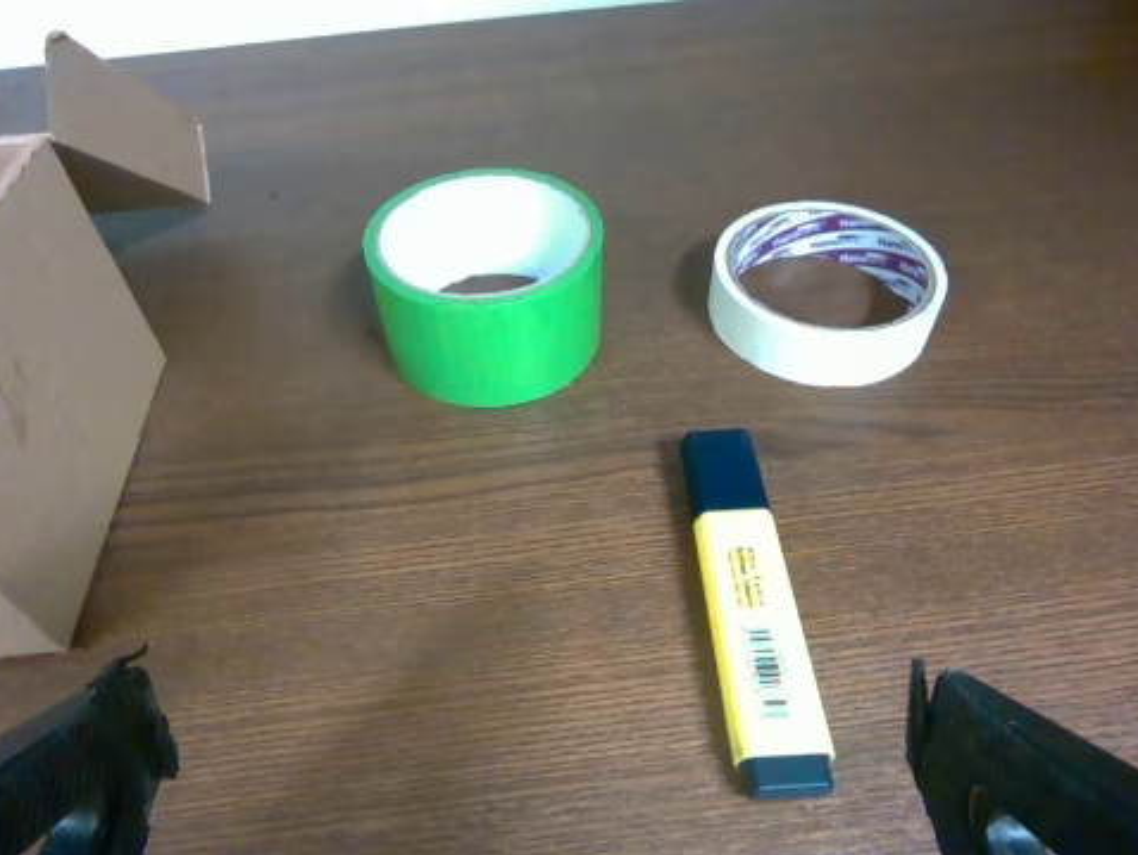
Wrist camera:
how long is the yellow highlighter
In centimetres, please.
Answer: It measures roughly 11.8 centimeters.
Determine the physical width of the white tape roll located at x=817, y=356. In centimetres, please.
Answer: The white tape roll located at x=817, y=356: about 8.7 centimeters.
Tell me how wide the green tape roll located at x=489, y=348 is. In centimetres, please.
Answer: 8.1 centimeters
Find the true width of the yellow highlighter. In centimetres, please.
Answer: The yellow highlighter: about 2.5 centimeters.
